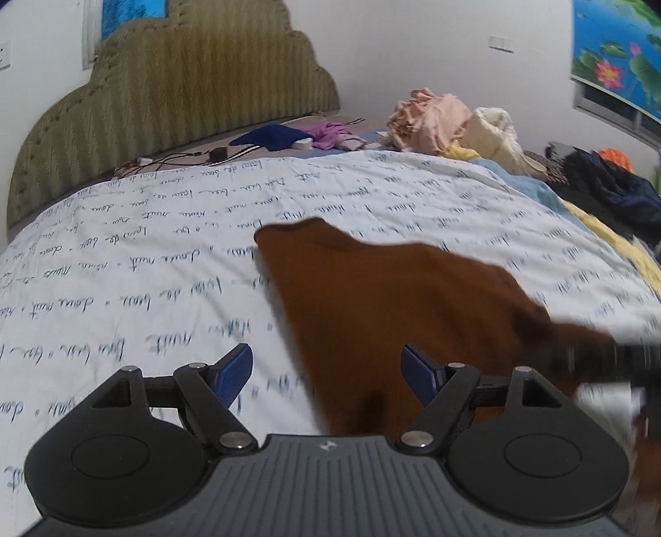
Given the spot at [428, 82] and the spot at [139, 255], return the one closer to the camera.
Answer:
spot at [139, 255]
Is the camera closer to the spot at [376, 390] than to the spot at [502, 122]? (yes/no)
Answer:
yes
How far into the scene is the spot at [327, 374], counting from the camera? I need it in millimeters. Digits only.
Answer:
210
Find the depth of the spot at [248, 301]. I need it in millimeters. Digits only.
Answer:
284
